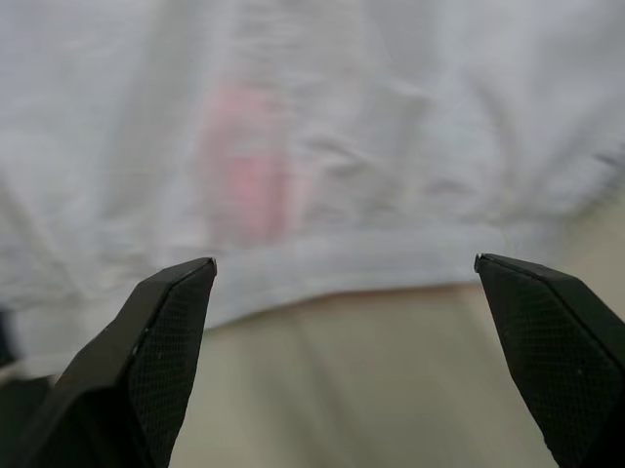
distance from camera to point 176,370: 73 mm
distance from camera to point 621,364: 57 mm
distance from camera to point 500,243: 167 mm
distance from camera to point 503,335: 91 mm
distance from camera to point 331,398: 161 mm
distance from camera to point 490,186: 165 mm
